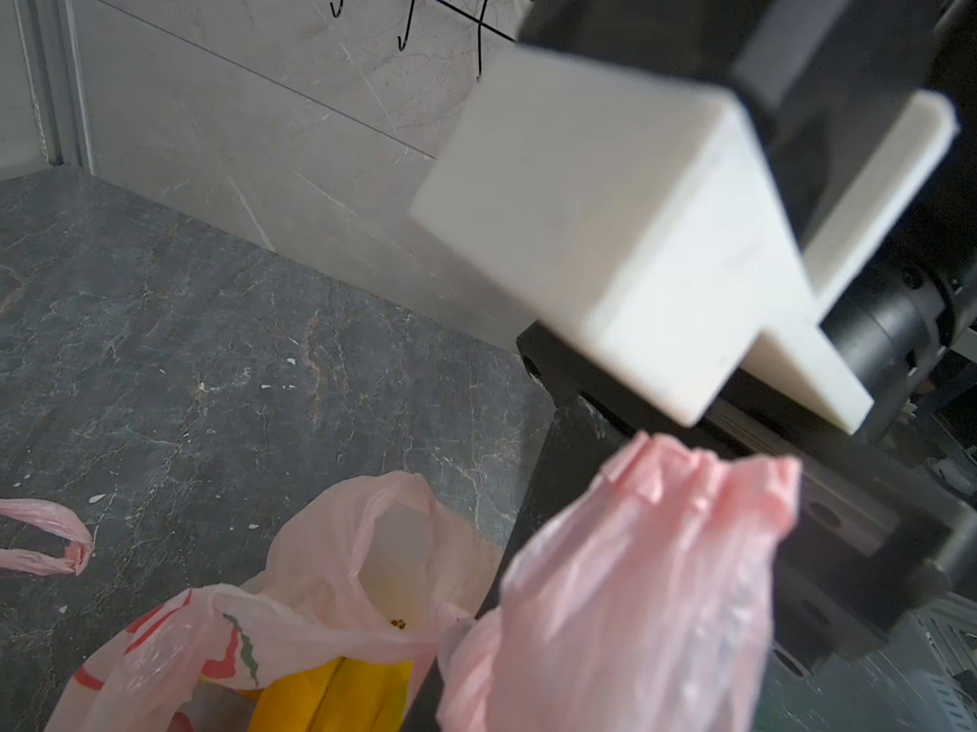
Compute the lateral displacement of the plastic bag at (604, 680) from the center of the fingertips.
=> Probably 1.2 centimeters right.
